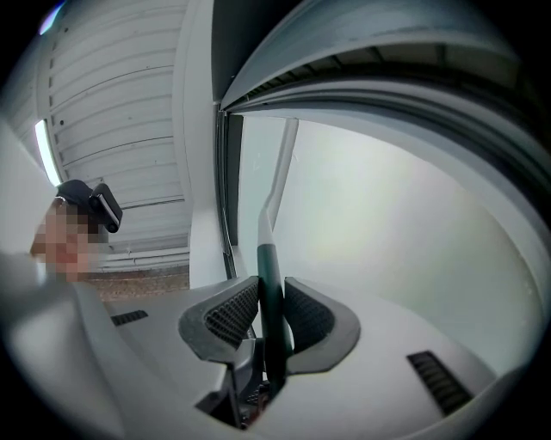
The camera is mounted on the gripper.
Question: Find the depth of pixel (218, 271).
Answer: 30.7 in

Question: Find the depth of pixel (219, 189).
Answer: 20.9 in

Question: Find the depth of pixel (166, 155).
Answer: 41.9 in

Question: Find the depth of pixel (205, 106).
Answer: 31.0 in

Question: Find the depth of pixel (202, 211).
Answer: 46.1 in

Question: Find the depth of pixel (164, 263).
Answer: 59.1 in

